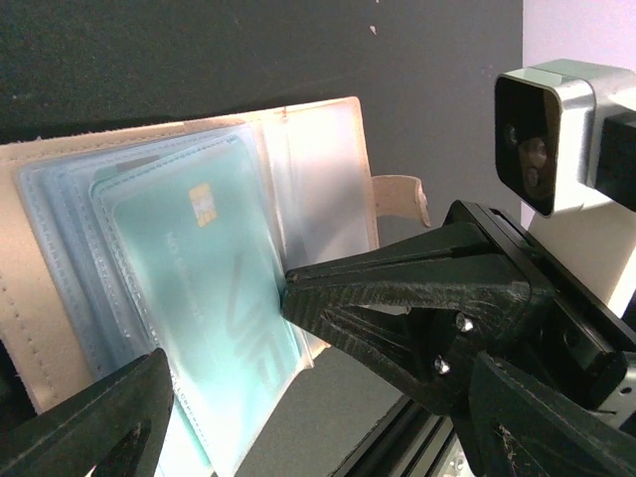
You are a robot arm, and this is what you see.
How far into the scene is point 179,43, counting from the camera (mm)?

114

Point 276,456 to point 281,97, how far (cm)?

14.2

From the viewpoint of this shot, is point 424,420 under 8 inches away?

no

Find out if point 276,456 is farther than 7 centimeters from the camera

yes

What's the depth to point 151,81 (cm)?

10.7

